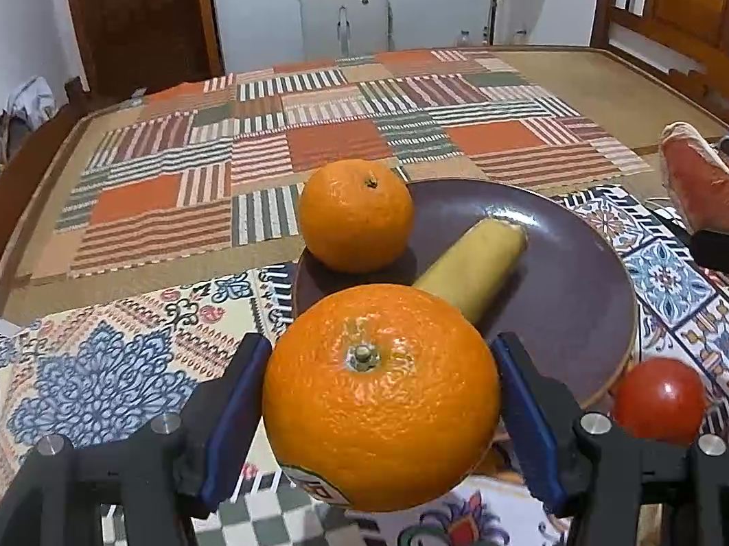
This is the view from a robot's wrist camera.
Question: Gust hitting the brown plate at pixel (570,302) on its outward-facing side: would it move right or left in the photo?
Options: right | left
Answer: left

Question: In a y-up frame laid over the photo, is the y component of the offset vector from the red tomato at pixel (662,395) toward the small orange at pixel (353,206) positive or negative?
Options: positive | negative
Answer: positive

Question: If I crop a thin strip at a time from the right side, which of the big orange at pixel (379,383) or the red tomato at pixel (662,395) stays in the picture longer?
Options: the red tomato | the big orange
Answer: the big orange

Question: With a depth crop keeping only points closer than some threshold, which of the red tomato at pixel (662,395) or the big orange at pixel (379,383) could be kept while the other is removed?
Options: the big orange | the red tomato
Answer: the big orange

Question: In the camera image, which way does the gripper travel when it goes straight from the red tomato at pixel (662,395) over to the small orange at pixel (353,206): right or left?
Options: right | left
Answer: left

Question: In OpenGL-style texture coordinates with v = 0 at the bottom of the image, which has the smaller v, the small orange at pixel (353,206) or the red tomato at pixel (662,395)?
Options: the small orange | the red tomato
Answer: the red tomato

